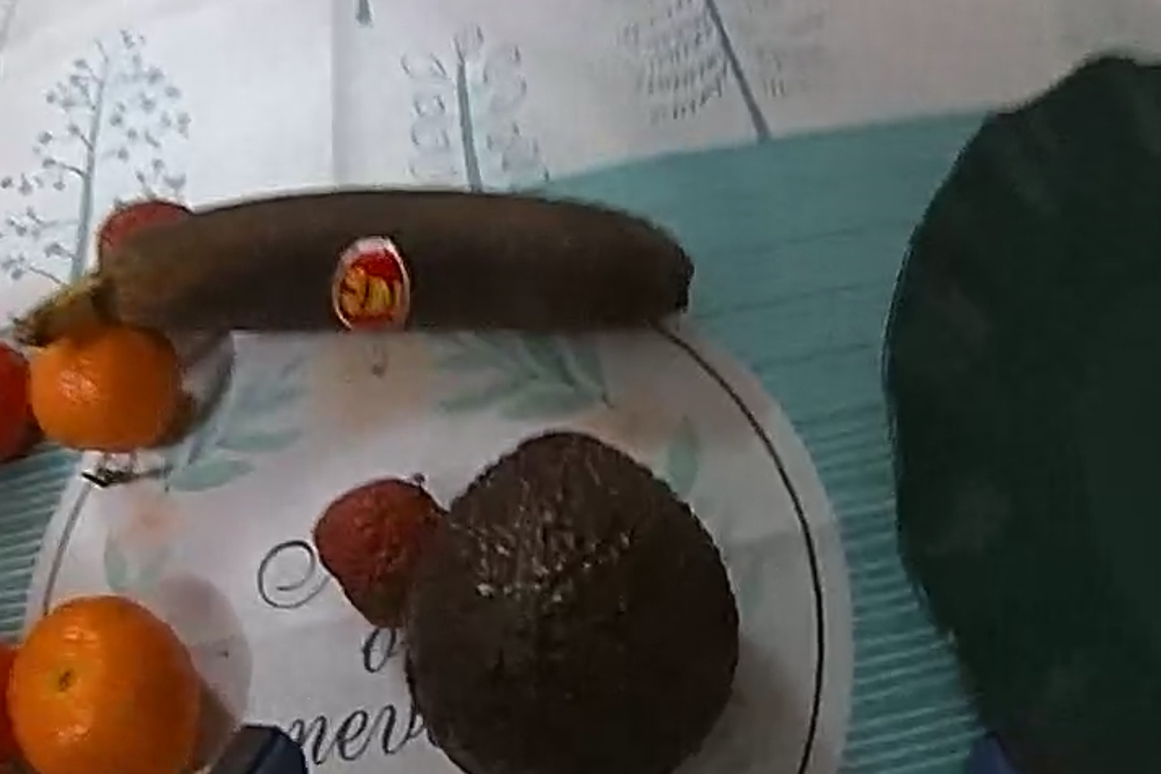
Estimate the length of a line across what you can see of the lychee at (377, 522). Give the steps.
True span ≈ 2.6 cm
Edge pixels: (348, 599), (395, 479)
Span in pixels = √((395 - 348)² + (599 - 479)²) = 129 px
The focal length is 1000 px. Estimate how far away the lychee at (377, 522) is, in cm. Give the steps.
Depth = focal length · true span / span in pixels = 1000 · 2.6 / 129 = 20.2 cm
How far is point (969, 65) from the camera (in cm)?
26.7
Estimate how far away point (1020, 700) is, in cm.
17.3
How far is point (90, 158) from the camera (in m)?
0.29
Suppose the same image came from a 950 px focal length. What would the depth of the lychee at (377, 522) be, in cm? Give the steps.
Depth = focal length · true span / span in pixels = 950 · 2.6 / 129 = 19.1 cm
